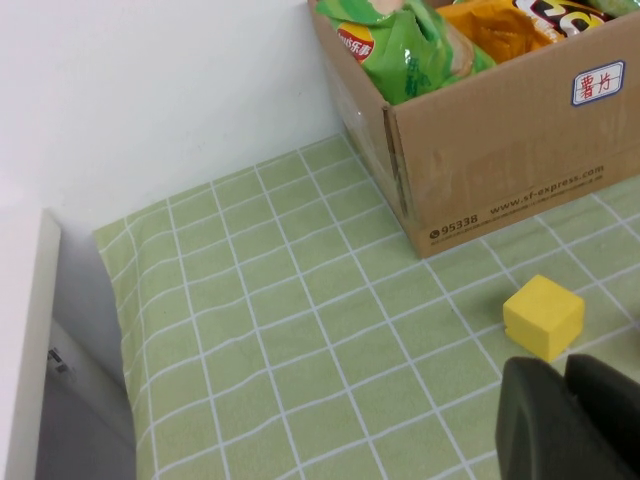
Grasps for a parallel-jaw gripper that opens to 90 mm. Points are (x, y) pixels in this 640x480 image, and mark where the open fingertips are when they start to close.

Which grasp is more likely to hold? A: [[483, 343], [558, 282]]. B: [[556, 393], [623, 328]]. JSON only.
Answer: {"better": "A", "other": "misses"}

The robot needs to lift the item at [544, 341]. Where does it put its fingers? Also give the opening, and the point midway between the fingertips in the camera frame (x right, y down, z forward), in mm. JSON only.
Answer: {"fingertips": [[491, 333], [593, 322]], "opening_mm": 66, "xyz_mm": [155, 55, 417]}

